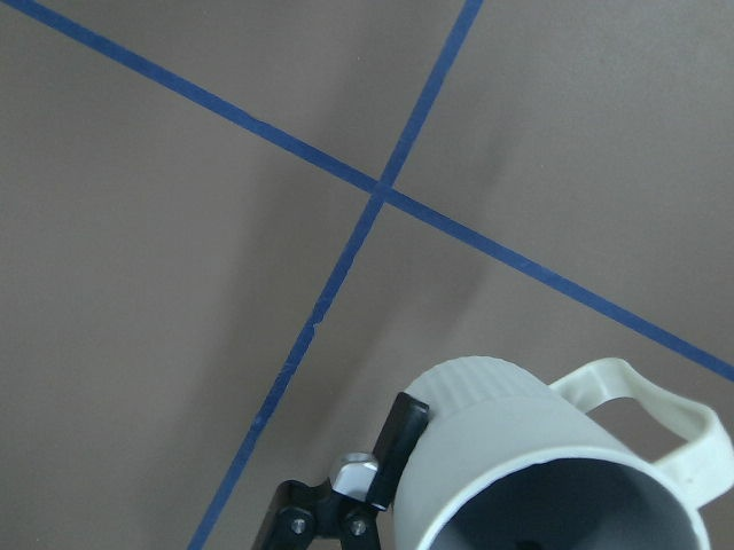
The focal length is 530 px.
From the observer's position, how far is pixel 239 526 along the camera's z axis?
1.280ft

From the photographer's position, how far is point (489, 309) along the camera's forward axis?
36.5 cm

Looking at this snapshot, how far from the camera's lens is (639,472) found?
0.156 m

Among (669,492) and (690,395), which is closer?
(669,492)

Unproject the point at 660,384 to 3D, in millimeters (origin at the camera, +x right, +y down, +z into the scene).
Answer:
(204, 74, 371)

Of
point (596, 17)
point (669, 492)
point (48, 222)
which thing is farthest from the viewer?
point (48, 222)

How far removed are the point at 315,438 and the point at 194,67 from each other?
0.866 feet

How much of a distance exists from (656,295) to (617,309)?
2.8 cm

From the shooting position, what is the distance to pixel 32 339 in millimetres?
371

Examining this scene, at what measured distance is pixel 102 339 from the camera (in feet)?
1.217

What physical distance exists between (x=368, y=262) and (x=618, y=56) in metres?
0.208

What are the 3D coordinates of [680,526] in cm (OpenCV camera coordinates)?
(9.0, 7.2, 15.3)

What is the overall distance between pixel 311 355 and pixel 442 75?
0.677 feet

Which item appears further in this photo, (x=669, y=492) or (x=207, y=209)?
(x=207, y=209)

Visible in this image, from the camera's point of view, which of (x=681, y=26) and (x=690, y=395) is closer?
(x=681, y=26)

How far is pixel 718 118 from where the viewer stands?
1.133 feet

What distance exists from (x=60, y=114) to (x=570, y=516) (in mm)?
372

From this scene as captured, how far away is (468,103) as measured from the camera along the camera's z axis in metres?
0.346

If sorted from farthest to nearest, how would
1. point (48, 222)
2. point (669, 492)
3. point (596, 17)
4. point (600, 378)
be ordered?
point (48, 222) → point (596, 17) → point (600, 378) → point (669, 492)

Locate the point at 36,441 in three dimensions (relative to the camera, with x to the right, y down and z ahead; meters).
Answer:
(-0.239, 0.118, 0.382)

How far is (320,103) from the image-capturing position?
1.138ft

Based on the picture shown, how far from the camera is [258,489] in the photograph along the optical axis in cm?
38.6

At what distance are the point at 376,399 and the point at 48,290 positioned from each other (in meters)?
0.239
